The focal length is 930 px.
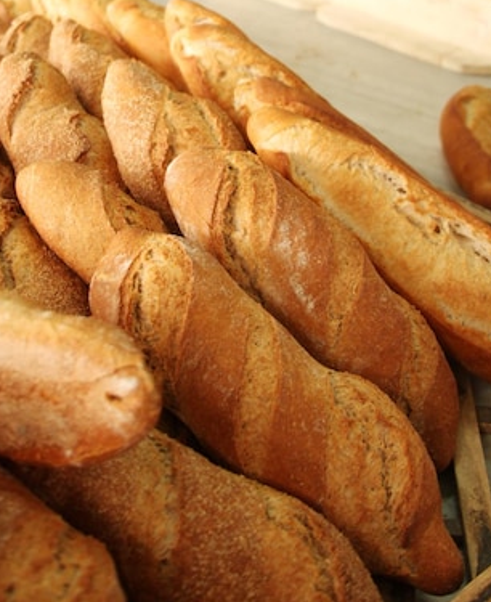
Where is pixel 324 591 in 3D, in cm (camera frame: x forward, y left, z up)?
(69, -6, -21)

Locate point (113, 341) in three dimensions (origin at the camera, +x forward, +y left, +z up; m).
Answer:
(0.61, 0.09, -0.03)

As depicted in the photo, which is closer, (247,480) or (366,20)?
(247,480)

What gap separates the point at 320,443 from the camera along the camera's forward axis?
0.77 metres

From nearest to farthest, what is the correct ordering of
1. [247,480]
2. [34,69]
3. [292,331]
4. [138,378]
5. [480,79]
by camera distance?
[138,378], [247,480], [292,331], [34,69], [480,79]

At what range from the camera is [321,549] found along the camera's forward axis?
707mm

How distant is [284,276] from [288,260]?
2 centimetres

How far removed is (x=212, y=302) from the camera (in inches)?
30.0

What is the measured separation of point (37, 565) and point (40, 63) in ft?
2.29

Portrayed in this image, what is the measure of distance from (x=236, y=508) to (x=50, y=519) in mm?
148

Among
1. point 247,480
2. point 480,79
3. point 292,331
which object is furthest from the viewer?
point 480,79

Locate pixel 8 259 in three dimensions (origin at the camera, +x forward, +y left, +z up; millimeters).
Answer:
(871, 225, 39)

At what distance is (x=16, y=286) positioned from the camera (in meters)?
0.86

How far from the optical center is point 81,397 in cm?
60

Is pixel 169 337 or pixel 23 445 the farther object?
pixel 169 337

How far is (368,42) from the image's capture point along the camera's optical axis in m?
2.03

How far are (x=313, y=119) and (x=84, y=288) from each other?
35 centimetres

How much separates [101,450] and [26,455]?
60mm

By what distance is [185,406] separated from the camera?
29.7 inches

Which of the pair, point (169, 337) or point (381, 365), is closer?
point (169, 337)

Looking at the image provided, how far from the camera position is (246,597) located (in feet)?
2.21

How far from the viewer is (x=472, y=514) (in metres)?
0.87

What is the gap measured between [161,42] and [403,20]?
92 cm
